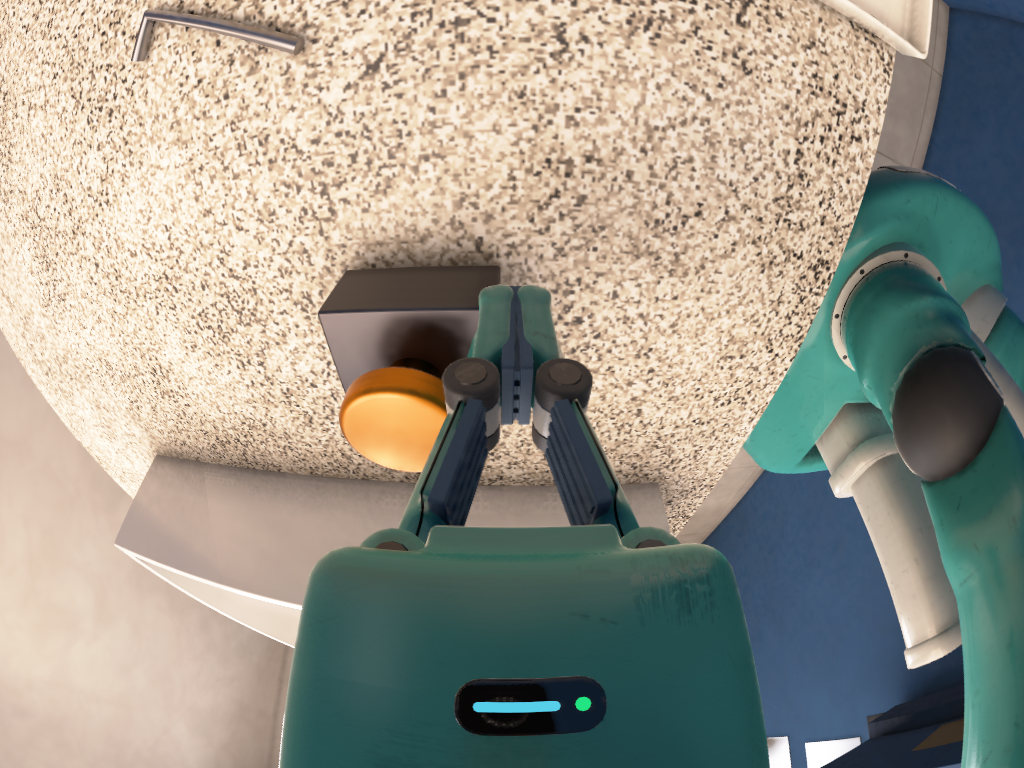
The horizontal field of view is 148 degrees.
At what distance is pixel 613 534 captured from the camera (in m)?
0.06

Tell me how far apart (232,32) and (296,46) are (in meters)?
0.04

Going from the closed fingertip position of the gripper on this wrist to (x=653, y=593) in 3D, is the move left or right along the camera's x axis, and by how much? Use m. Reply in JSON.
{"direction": "right", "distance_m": 0.019}

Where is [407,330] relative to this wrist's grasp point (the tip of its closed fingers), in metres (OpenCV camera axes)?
(-0.045, -0.006, 0.029)

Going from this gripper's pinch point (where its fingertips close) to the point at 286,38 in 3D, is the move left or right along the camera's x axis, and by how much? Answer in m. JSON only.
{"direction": "left", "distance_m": 0.092}

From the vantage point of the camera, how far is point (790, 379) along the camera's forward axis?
1.248 feet

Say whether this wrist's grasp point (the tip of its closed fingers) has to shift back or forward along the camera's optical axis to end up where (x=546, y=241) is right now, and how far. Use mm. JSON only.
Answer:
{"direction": "forward", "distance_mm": 42}

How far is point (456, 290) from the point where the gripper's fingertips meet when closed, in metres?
0.05

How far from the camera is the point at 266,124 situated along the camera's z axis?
129 mm

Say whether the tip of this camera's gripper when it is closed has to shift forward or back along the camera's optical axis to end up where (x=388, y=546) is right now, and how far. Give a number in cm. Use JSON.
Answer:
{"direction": "back", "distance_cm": 7.0}

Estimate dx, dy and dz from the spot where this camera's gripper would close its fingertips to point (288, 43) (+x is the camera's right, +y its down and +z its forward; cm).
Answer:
(-9.1, -12.0, -3.6)

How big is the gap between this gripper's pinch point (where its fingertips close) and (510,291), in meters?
0.01

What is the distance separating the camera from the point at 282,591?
0.24 metres

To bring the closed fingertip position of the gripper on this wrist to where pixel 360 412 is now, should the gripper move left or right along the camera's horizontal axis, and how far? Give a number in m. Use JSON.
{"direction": "left", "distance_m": 0.061}

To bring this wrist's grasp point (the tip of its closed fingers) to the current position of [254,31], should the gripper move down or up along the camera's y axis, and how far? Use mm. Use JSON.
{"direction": "up", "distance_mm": 129}

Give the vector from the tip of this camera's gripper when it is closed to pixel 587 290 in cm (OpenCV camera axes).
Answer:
(3.7, -3.1, 6.0)

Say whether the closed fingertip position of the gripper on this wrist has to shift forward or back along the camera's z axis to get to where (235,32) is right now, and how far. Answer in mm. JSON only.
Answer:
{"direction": "back", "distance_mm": 46}

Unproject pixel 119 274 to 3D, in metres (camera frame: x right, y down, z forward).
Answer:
(-0.269, -0.075, 0.170)
